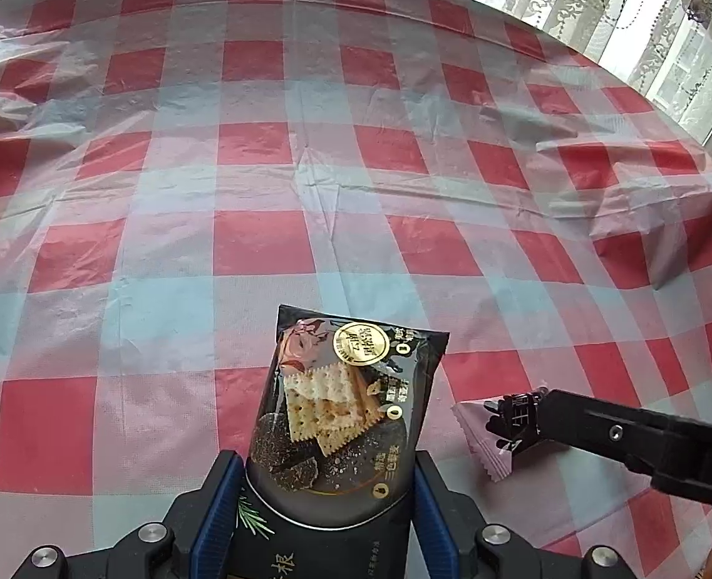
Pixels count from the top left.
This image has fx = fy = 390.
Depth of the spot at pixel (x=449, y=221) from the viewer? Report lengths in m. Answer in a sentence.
The spot at pixel (x=449, y=221) is at a depth of 0.278 m.
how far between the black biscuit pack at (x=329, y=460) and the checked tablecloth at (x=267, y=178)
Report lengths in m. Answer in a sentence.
The direct distance between the black biscuit pack at (x=329, y=460) and the checked tablecloth at (x=267, y=178) works out to 0.208 m.
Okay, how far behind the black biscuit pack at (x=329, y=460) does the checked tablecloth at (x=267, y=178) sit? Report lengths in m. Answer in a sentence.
From the viewpoint, the checked tablecloth at (x=267, y=178) is farther than the black biscuit pack at (x=329, y=460) by approximately 0.156 m.
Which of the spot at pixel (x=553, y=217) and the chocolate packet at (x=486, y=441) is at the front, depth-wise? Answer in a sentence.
Of the spot at pixel (x=553, y=217) and the chocolate packet at (x=486, y=441), the shallower in depth is the chocolate packet at (x=486, y=441).
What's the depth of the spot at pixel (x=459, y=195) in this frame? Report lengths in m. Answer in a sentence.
The distance between the lens and the spot at pixel (x=459, y=195) is 0.304 m.
